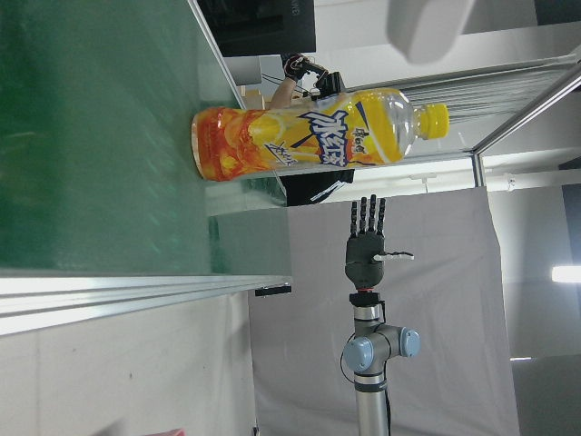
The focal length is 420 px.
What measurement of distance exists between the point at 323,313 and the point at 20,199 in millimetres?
1457

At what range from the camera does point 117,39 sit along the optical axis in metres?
0.231

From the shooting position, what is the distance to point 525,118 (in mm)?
1208

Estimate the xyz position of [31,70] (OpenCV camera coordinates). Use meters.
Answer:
(-0.097, -0.055, 0.156)

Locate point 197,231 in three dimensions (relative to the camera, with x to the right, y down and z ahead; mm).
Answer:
(-78, 11, 348)

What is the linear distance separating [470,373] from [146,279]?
1.530 metres

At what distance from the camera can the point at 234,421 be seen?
3.943ft

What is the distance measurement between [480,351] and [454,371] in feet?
0.389

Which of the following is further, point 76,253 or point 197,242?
point 197,242

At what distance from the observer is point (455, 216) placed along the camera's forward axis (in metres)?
1.552

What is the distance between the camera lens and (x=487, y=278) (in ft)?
4.997

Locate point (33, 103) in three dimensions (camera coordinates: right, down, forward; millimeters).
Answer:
(-96, -42, 155)

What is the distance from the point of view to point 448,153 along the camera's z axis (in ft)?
5.265

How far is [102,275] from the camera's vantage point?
0.192 meters

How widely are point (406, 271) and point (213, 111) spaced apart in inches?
51.62

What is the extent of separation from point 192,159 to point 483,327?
1.456 m

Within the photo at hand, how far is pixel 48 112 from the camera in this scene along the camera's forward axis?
164mm

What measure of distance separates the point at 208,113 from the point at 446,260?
4.468 ft

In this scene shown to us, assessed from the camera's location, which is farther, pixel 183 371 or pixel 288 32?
pixel 288 32

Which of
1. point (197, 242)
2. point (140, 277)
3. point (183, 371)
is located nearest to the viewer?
point (140, 277)

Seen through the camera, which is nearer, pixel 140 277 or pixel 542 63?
pixel 140 277

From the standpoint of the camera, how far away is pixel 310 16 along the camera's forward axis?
1130mm

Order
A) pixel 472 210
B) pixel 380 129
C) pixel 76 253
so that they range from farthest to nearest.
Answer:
pixel 472 210 → pixel 380 129 → pixel 76 253
